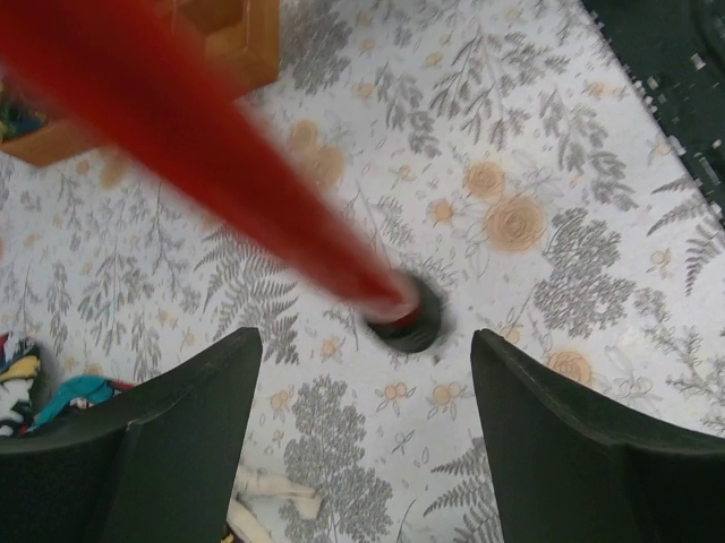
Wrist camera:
> Point (280, 427) — depth? Tell me briefly.
Around 0.374 m.
> Length of the straight line joining point (603, 147) and point (45, 136)? Tell me briefly.
approx 0.553 m
> From where this photo was taken, how far away is point (236, 430)? Tell me briefly.
I'd estimate 0.126 m.
